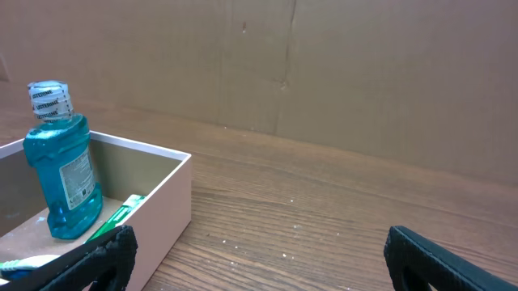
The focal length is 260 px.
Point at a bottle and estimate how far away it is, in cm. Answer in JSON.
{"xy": [57, 141], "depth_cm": 25.4}
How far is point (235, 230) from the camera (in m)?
0.347
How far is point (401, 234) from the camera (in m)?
0.084
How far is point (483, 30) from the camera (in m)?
0.457
